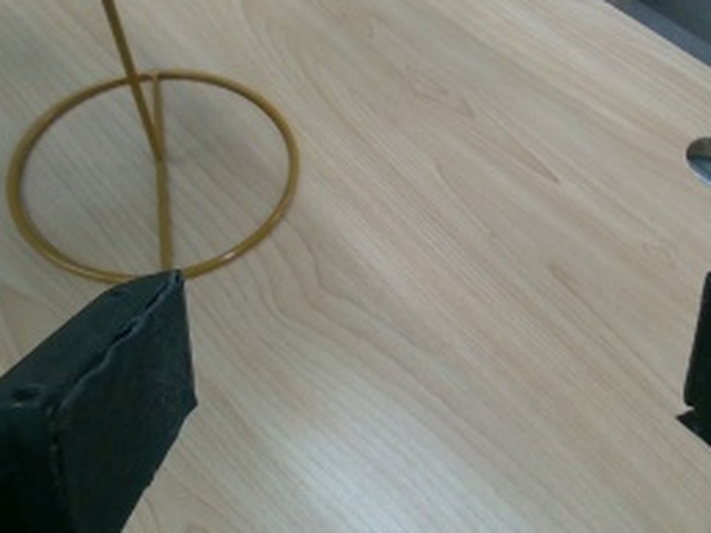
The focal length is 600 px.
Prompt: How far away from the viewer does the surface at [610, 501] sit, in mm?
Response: The camera is 263 millimeters from the surface at [610, 501].

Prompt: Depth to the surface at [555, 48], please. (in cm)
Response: 43.0 centimeters.

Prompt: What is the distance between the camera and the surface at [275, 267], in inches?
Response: The depth is 12.6 inches.

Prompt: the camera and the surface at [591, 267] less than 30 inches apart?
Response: Yes

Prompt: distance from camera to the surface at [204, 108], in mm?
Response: Looks like 377 millimeters.

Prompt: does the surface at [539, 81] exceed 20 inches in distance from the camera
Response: No

